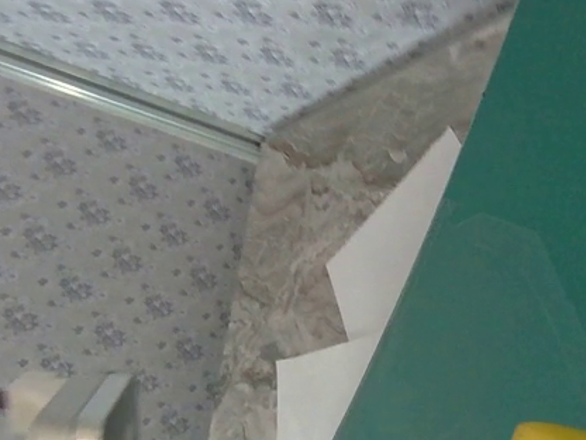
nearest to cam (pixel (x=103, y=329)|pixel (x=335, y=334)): Pixel (x=335, y=334).
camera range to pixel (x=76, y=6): 63.9 centimetres.
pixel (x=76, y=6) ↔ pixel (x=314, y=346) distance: 48.5 centimetres.
